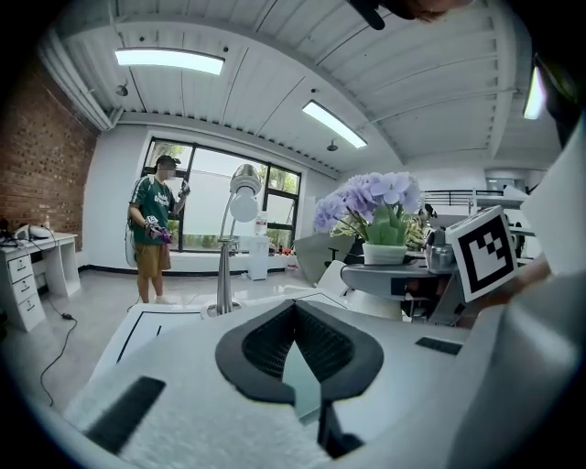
is pixel (338, 250) more distant from the lens than the potted flower at (376, 209)
[A] No [B] Yes
B
is pixel (372, 167) more distant from the lens than pixel (186, 287)
[A] No [B] Yes
B
is pixel (188, 313) more distant from the lens than pixel (278, 162)
[A] No [B] Yes
A
is pixel (397, 290) more distant from the lens than pixel (346, 256)
[A] No [B] Yes
A
Tell me how far it is between pixel (372, 167) and the potted flower at (376, 209).
[A] 1.0 metres [B] 3.7 metres [C] 2.3 metres [D] 1.5 metres
B
Can you measure pixel (346, 256) to pixel (186, 287)?
[A] 2.9 metres [B] 0.6 metres [C] 1.7 metres [D] 1.0 metres
A
